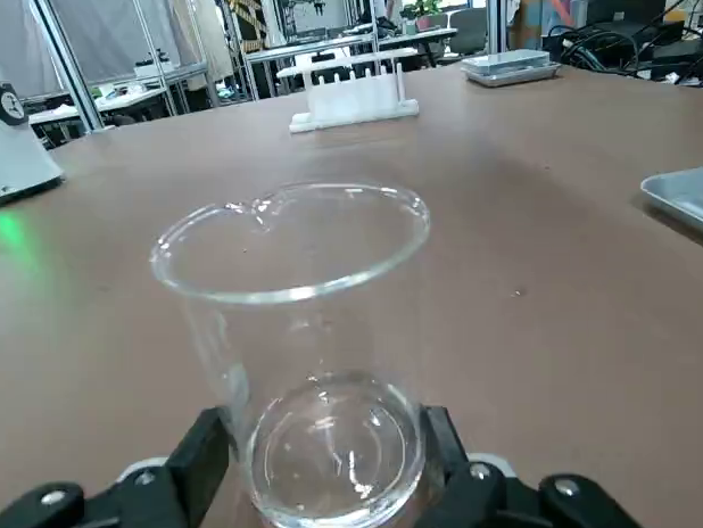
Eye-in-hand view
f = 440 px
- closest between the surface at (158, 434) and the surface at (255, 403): The surface at (255, 403)
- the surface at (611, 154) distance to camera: 421 millimetres
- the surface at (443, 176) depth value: 441 millimetres
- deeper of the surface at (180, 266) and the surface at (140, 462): The surface at (140, 462)
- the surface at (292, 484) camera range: 157 millimetres
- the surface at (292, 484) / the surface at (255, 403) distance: 31 millimetres
